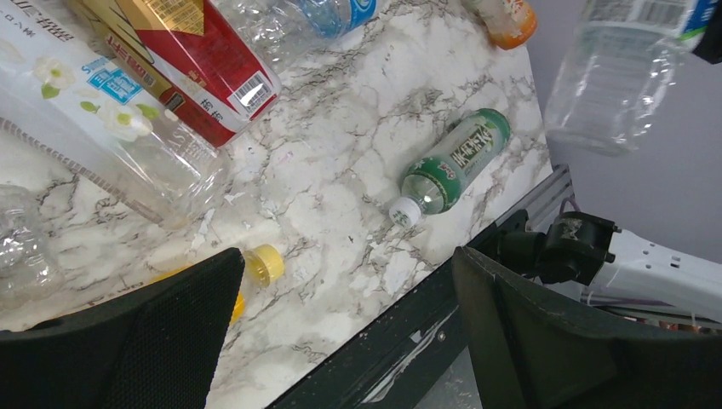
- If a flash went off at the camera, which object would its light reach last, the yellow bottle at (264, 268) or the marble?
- the marble
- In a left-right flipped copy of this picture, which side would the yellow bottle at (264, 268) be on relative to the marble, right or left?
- right
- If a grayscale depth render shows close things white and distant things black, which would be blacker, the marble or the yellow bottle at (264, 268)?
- the marble
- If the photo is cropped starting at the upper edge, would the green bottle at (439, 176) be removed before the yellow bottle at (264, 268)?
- yes
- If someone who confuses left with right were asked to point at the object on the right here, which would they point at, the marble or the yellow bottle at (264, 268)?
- the yellow bottle
